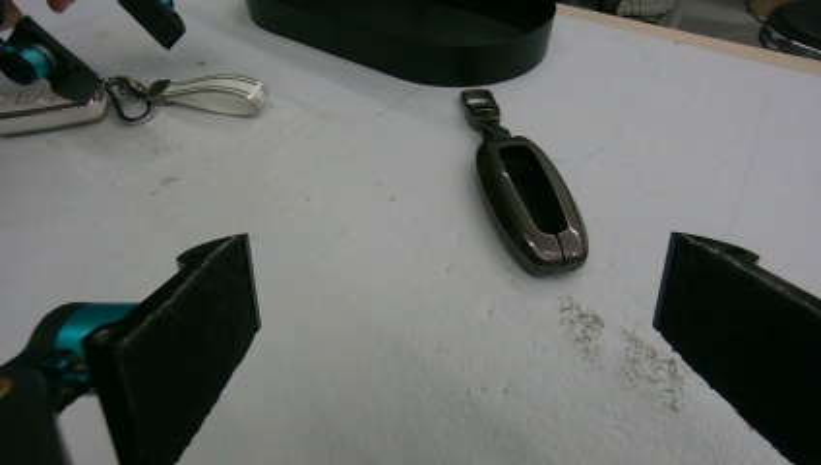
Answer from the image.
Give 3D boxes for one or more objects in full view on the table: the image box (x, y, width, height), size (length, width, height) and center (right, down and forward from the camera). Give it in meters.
- dark metal key fob case: [461, 89, 128, 186]; [0.151, 0.035, 0.018]; [0.049, -0.039, 0.225] m

